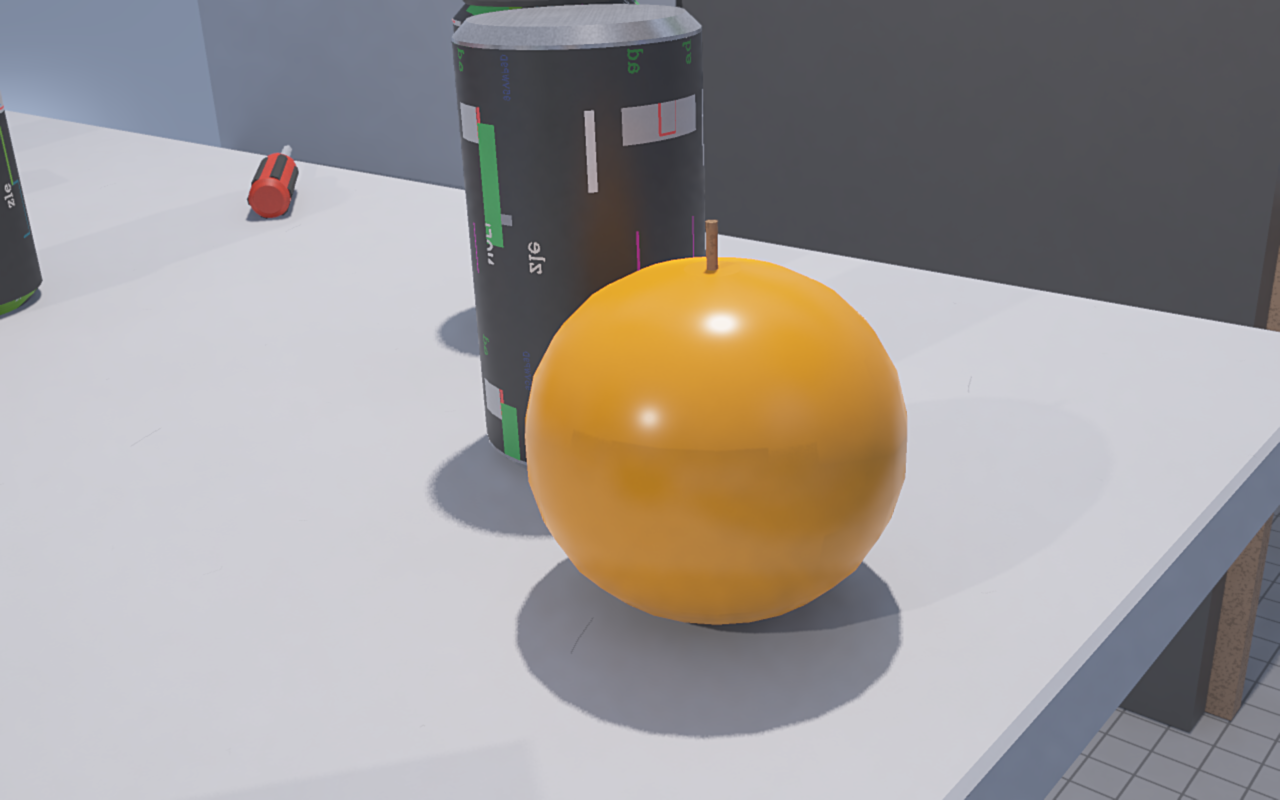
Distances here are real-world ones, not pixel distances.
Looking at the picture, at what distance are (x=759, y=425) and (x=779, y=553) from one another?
0.087 ft

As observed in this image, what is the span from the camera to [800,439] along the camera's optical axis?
24.0 centimetres

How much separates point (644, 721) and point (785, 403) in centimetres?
6.9

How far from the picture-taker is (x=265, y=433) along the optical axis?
1.280 ft

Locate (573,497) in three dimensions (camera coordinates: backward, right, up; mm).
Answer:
(-253, -13, -20)

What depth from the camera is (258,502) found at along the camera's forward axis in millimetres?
346

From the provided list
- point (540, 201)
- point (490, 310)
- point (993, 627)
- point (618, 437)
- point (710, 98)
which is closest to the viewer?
point (618, 437)

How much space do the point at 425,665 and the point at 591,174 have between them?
0.127 metres

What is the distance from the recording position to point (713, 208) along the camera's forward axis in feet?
5.975

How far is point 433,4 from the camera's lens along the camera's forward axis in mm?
4501

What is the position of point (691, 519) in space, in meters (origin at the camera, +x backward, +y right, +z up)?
(-0.242, 0.010, -0.023)

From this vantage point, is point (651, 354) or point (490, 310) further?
point (490, 310)

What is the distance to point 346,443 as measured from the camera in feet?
1.250

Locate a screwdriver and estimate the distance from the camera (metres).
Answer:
[273, 184], 0.643 metres

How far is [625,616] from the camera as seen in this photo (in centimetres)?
28.5

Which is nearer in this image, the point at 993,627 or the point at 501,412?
the point at 993,627

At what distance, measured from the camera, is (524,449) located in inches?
13.80

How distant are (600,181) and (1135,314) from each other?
0.244 metres
